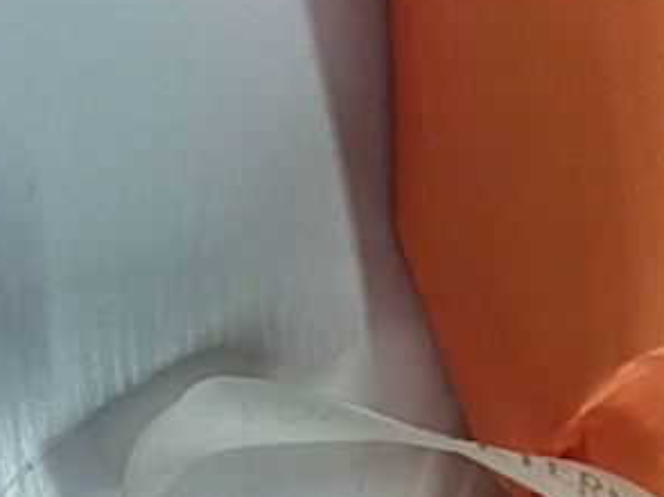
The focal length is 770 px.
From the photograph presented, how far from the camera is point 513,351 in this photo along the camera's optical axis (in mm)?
181

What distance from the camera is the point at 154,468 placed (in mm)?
165

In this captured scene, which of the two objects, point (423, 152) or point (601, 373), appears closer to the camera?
point (601, 373)

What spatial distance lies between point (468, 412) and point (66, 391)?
4.22 inches

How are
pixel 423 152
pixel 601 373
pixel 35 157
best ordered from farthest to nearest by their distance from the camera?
pixel 423 152
pixel 601 373
pixel 35 157

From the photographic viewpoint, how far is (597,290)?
162 millimetres

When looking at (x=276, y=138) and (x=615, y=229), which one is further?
(x=276, y=138)

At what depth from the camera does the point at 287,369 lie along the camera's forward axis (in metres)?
0.188

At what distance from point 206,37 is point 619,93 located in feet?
0.301

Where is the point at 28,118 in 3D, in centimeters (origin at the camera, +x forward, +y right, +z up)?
(14.2, -6.0, 2.6)

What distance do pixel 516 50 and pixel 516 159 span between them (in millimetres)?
24

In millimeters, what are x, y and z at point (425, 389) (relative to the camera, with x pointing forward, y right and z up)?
(223, 28, -41)

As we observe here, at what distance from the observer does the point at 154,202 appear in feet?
0.530

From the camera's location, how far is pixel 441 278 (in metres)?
0.196

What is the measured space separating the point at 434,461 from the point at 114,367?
0.373ft

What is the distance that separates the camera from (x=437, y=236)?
7.60 inches

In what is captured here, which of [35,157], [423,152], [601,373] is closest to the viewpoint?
[35,157]

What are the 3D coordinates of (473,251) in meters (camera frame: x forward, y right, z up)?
(0.185, 0.034, -0.001)

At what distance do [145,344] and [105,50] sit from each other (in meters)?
0.064

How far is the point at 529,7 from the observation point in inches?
6.19

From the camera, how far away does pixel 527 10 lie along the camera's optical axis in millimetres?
158

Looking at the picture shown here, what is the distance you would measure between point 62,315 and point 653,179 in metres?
0.125
